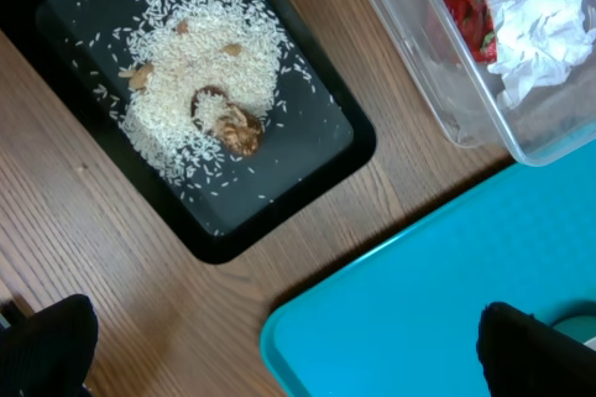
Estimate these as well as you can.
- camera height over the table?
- Approx. 36.0 cm
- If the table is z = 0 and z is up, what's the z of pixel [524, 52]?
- Approx. 2.5 cm
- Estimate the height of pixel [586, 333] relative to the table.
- Approx. 3.4 cm
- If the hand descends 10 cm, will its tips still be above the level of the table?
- Yes
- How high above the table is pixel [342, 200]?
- Approx. 0.0 cm
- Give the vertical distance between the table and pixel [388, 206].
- Approx. 0.0 cm
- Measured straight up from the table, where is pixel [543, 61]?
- Approx. 2.6 cm
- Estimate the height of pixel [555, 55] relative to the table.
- Approx. 2.9 cm
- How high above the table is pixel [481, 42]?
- Approx. 6.7 cm
